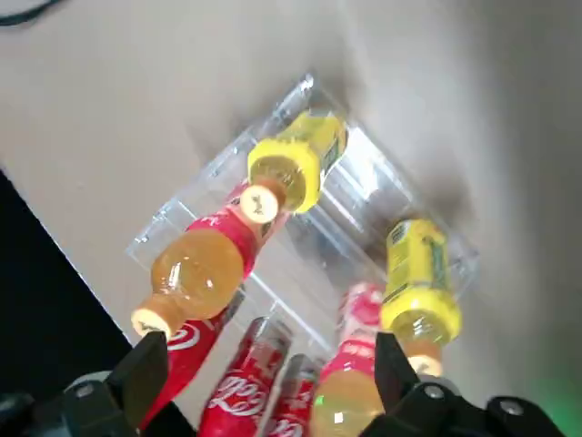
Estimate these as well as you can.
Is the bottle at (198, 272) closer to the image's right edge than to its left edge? No
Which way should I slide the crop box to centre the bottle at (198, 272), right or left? Left
